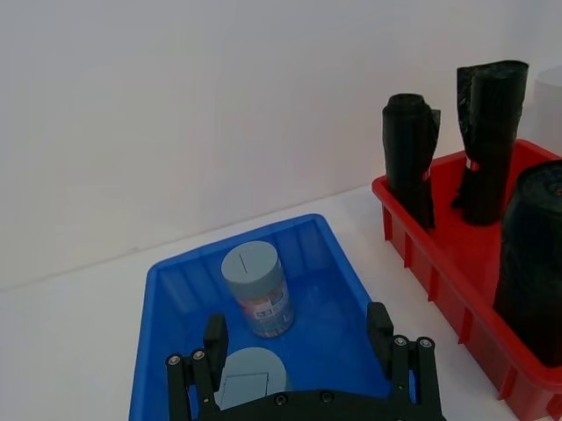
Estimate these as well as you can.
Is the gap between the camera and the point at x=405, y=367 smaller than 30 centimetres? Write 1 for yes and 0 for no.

1

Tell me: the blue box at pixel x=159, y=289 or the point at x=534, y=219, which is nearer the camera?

The point at x=534, y=219 is in front.

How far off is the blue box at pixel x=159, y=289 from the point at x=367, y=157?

They're about 31.3 centimetres apart.

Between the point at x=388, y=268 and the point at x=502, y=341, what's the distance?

I'd say 15.9 centimetres.

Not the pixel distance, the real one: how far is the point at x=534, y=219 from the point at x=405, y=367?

9.7 centimetres

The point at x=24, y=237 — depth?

That's 43.7 centimetres.

